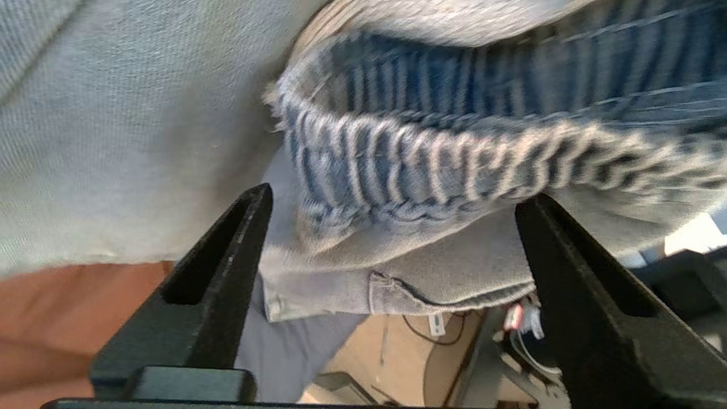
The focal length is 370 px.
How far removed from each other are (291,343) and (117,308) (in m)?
0.20

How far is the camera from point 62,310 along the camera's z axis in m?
0.31

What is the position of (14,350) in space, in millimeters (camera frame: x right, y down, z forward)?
(-275, 110, 287)

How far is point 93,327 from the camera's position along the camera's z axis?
31.1cm

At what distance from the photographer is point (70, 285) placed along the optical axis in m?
0.31

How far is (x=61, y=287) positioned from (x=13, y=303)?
0.03 m

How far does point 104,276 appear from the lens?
329 mm

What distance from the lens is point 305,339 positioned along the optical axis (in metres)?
0.46

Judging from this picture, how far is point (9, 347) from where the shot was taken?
0.939 ft

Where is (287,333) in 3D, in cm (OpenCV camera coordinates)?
(-9.5, 15.1, 45.2)

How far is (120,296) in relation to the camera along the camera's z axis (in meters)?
0.33

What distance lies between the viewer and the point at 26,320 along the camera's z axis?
0.967ft

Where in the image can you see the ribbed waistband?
[454, 164]

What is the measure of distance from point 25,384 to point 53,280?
80mm
